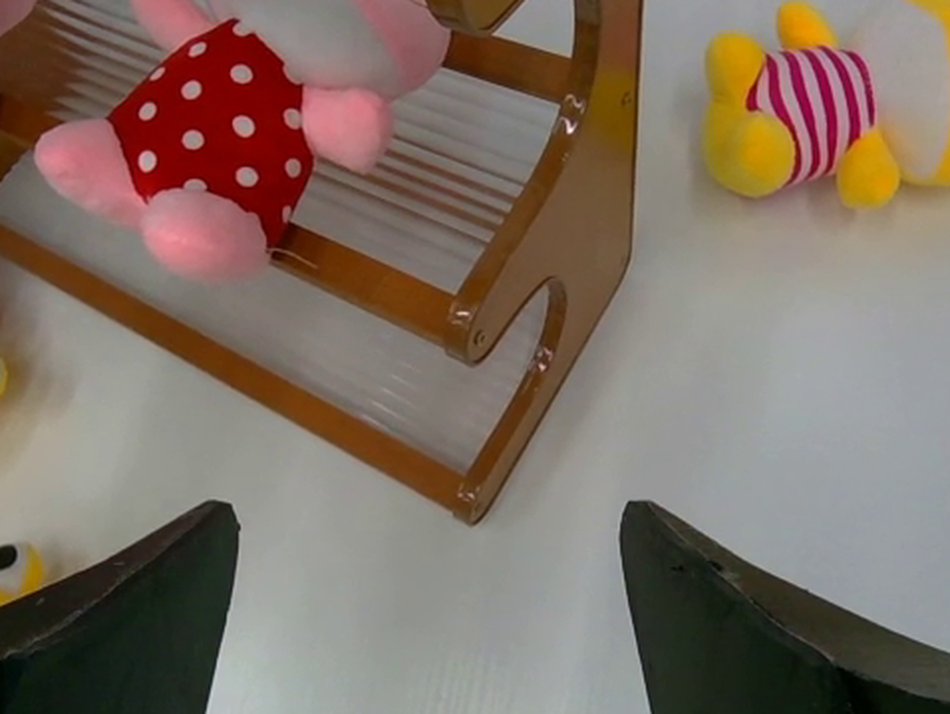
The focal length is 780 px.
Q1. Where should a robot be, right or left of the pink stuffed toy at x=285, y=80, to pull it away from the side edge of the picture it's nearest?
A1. right

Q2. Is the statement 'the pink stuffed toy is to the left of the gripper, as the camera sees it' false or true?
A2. true

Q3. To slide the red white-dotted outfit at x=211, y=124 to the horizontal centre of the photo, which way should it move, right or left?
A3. right

